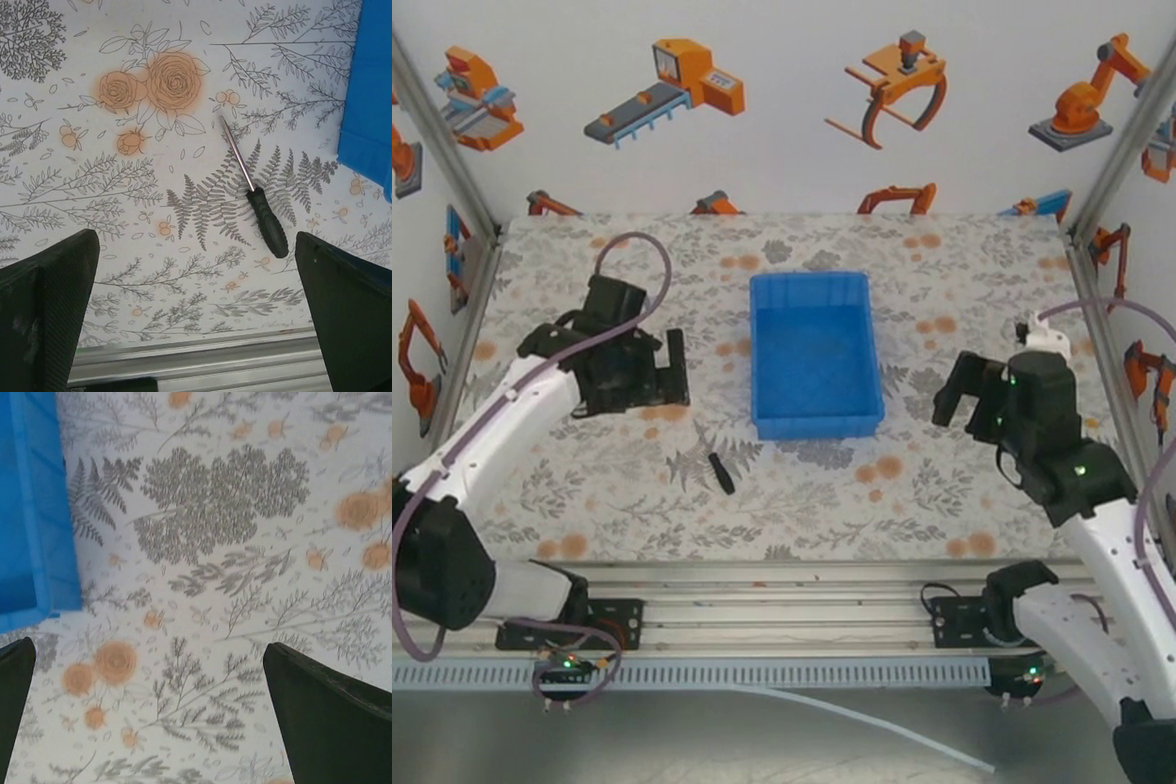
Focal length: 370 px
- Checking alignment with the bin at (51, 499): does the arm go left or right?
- left
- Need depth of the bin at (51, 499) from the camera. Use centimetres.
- approximately 31.8 centimetres
